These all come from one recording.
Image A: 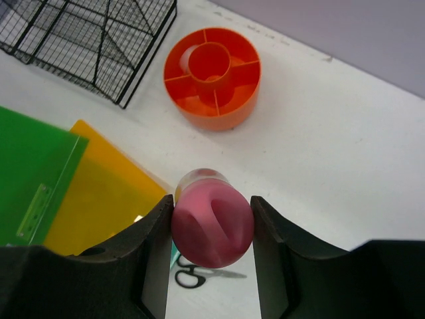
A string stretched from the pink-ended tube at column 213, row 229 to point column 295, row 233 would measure 4 cm.
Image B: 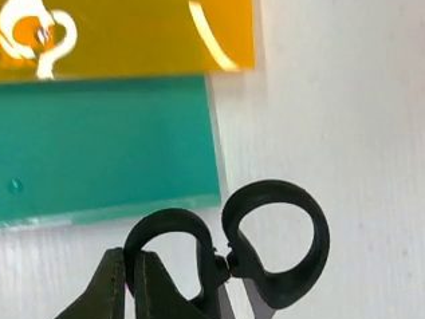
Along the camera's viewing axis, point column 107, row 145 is 29 cm out.
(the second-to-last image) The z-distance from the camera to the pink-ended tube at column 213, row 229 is 12 cm.
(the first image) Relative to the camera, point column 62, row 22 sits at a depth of 55 cm.
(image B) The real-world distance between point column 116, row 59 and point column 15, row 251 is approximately 13 cm.
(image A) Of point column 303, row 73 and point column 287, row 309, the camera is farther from point column 303, row 73.
